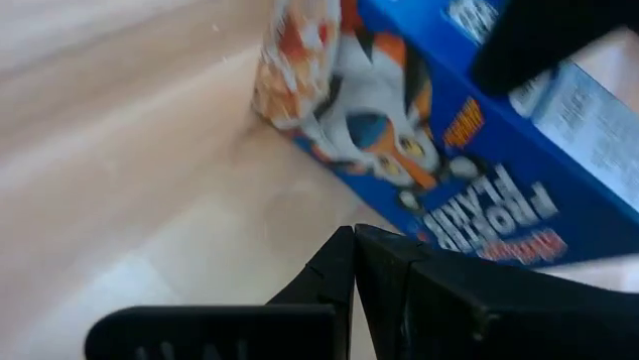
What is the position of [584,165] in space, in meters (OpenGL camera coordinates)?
(0.068, 0.004, -0.082)

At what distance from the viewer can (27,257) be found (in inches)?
3.52

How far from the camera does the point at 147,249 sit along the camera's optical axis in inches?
4.00

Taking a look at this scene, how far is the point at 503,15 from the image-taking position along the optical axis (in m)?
0.072

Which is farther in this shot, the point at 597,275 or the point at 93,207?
the point at 597,275

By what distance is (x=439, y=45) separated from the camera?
8.6 centimetres

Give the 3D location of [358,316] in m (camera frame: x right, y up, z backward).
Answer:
(0.014, -0.050, -0.118)

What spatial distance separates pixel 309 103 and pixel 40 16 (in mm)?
106

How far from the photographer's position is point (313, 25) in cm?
10.0

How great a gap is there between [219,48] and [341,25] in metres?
0.076

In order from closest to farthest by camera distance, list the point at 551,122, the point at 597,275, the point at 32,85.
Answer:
the point at 551,122 → the point at 32,85 → the point at 597,275

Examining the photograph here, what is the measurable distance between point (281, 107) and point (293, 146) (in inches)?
0.71

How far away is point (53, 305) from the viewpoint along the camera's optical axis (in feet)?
0.286

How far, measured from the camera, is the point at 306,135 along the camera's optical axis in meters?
0.133

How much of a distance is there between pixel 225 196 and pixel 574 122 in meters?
0.112

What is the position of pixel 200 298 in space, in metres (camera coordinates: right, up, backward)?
(-0.037, -0.037, -0.101)

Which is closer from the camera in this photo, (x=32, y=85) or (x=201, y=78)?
(x=32, y=85)

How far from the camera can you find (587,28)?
0.067m

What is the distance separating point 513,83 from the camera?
0.079m

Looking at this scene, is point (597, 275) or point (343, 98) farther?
point (597, 275)

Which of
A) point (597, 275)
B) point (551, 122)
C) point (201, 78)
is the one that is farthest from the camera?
point (597, 275)

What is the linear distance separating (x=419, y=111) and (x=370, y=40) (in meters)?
0.025

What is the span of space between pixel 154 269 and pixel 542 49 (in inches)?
4.68
